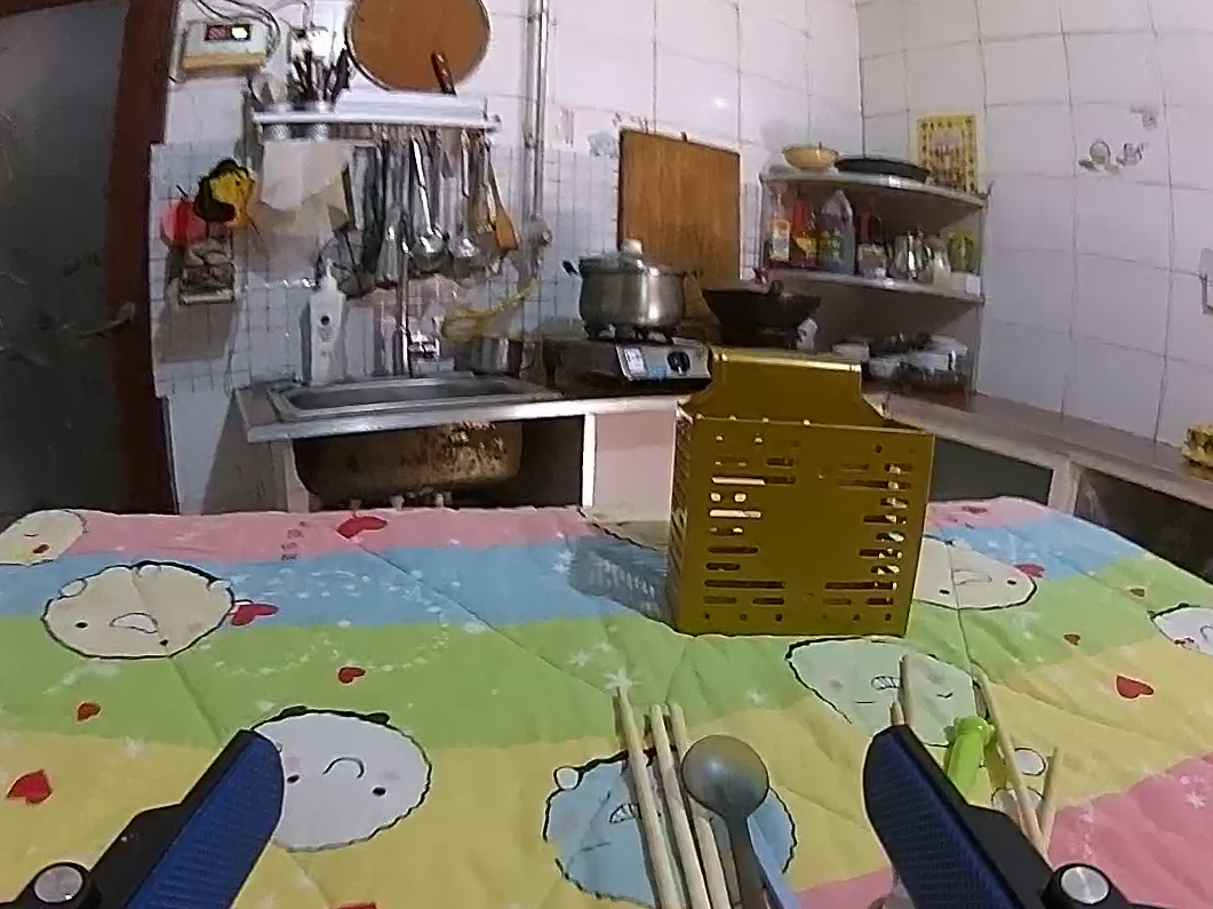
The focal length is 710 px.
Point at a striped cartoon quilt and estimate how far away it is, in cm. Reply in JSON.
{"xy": [136, 727], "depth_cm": 28.3}
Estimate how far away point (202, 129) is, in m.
1.263
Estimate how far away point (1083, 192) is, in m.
1.495
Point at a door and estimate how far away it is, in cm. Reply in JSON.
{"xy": [45, 270], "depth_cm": 120.8}
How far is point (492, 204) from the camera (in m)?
1.595
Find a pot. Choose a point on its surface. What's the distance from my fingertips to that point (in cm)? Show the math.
Where the fingertips would meet: pixel (567, 723), depth ~ 13.1 cm
Pot: pixel (628, 298), depth ~ 149.3 cm
Forward = object depth - fingertip depth = 149.3 - 13.1 = 136.2 cm
Right of the fingertips ~ 13.1 cm
Down from the fingertips ~ -56.4 cm
Distance = sqrt(forward**2 + right**2 + down**2) = sqrt(136.2**2 + 13.1**2 + (-56.4)**2) = 148.0 cm
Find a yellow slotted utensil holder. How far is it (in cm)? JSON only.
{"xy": [801, 516], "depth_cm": 39.5}
